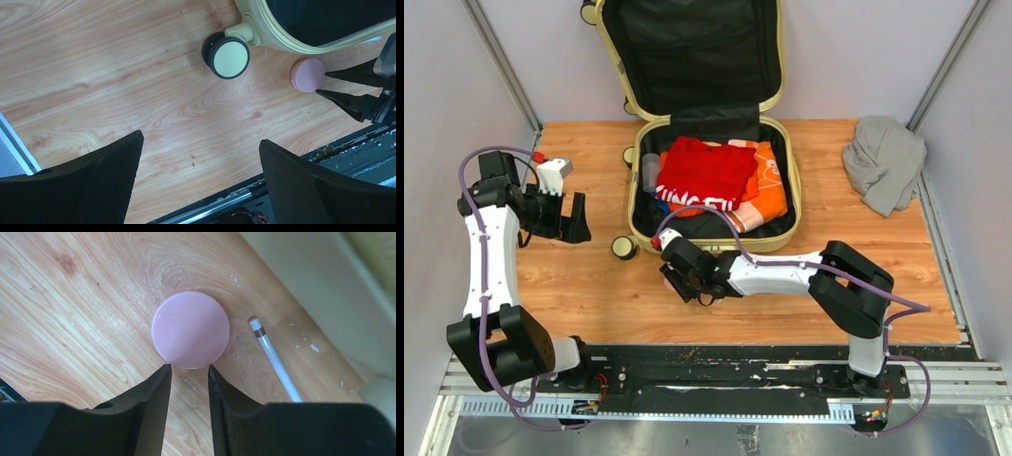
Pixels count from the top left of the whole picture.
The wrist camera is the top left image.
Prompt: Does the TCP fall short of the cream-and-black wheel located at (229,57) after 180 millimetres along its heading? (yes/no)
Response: No

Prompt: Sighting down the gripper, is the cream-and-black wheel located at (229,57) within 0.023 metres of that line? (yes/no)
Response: No

